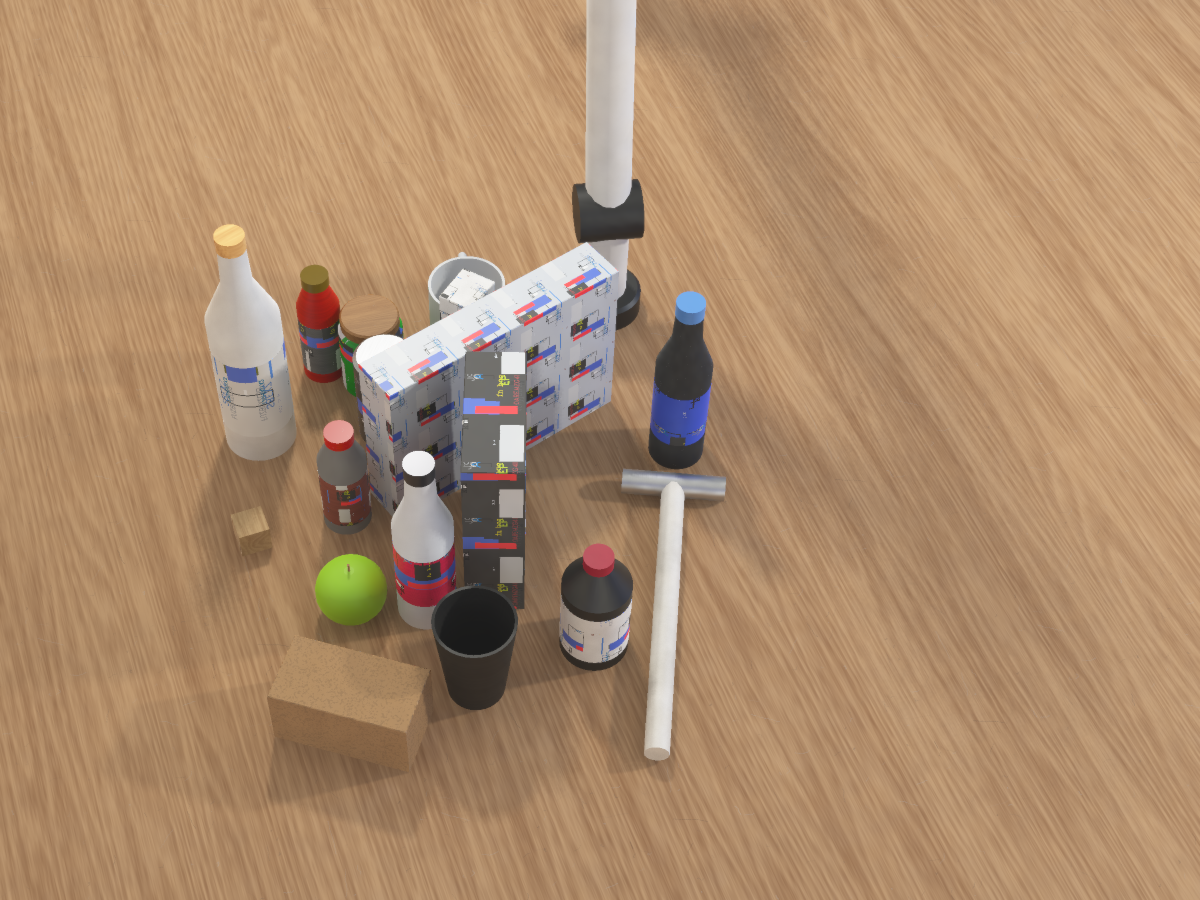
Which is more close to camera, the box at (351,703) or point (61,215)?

box at (351,703)

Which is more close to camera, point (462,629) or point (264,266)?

point (462,629)

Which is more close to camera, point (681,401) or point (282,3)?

point (681,401)

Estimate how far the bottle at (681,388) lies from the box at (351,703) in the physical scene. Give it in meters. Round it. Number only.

0.5

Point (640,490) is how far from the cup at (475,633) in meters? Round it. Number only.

0.3

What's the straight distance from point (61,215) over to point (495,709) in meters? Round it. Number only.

0.9

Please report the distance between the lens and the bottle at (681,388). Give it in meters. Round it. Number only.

1.9

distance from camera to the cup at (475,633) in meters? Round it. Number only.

1.8

